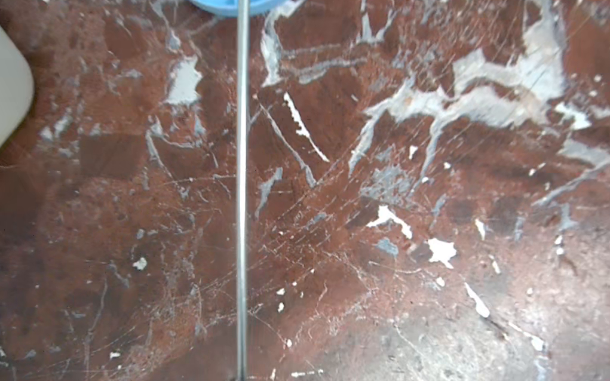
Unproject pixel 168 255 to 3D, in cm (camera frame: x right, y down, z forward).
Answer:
(-6.2, 2.7, 17.3)

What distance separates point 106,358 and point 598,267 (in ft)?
0.670

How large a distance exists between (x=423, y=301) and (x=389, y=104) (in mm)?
75

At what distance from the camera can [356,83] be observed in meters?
0.168

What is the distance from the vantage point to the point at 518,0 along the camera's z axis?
0.165 m

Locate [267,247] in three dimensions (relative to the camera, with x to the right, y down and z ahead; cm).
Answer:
(-1.7, 2.3, 17.1)

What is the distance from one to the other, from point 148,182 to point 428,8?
5.26 inches

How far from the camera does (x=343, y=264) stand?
17.0cm

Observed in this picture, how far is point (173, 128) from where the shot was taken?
0.561 feet

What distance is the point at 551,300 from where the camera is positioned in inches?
6.62

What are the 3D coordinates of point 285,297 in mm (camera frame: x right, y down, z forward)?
(-10, 42, 172)

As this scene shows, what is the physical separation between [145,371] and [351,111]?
14.1 centimetres

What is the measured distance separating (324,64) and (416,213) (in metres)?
0.067

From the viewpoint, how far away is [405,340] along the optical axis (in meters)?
0.170

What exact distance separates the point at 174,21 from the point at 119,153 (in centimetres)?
6.0

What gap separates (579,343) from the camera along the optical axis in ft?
0.552

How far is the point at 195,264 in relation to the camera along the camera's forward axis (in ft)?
0.567

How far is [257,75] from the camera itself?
0.169 m
